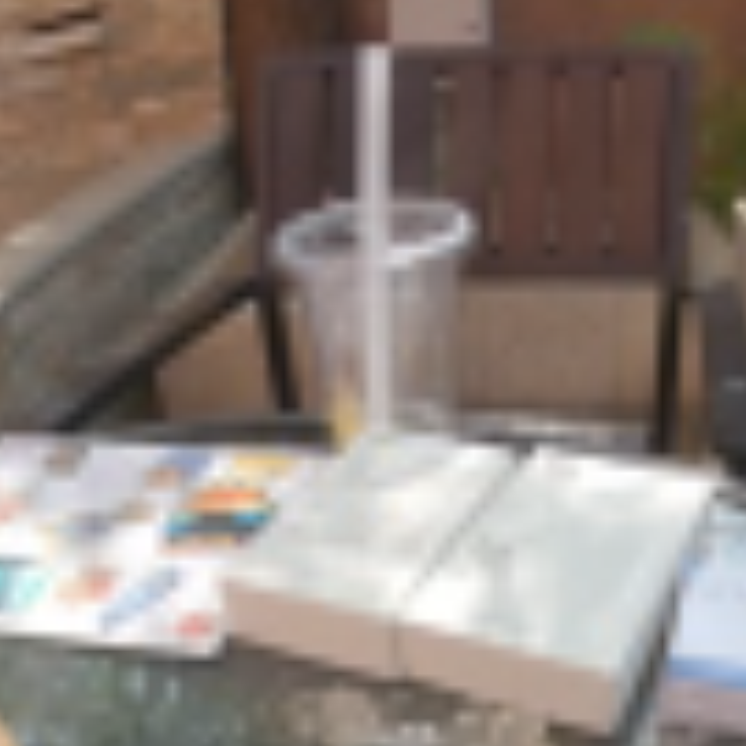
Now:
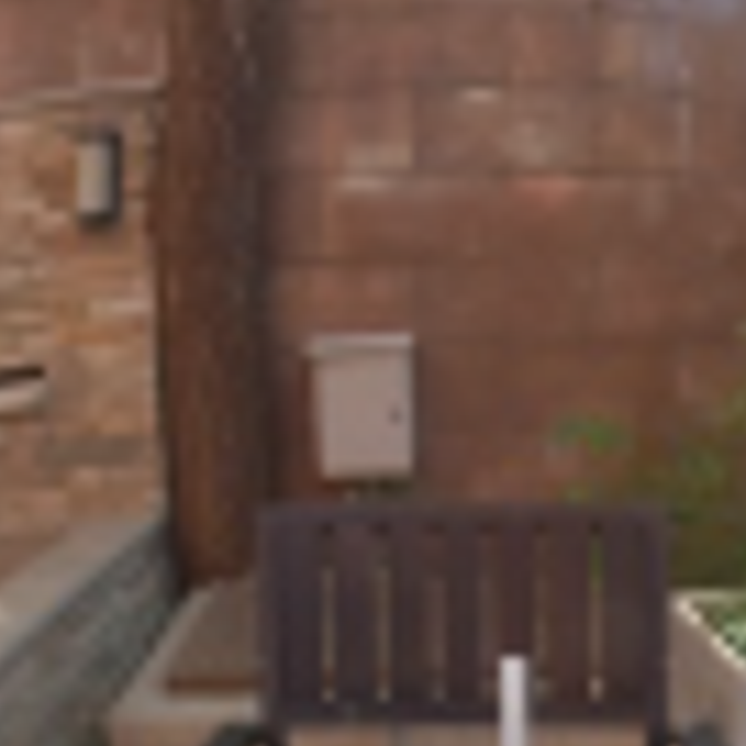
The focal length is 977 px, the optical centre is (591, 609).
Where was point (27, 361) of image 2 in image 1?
[87, 3]
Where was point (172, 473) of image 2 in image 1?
[237, 93]
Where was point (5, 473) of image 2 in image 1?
[65, 111]
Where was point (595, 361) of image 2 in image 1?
out of view
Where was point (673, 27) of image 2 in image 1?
out of view
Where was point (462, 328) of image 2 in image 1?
out of view
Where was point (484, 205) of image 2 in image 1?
out of view
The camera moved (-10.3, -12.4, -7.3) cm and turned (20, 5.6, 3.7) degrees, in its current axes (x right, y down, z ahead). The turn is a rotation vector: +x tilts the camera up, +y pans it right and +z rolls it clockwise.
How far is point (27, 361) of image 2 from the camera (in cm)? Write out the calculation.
Same point in image 1: (87, 3)
Lens distortion: too large to triangulate
Depth ~ 276.0 cm
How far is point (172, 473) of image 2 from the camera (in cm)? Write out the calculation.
Same point in image 1: (237, 93)
Lens distortion: too large to triangulate
Depth ~ 291.4 cm
